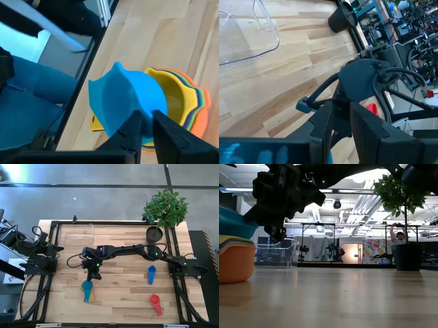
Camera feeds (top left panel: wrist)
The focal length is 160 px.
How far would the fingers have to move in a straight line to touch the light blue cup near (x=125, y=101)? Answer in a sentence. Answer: From the fingertips, the distance to the light blue cup near (x=125, y=101) comes to 2.0 cm.
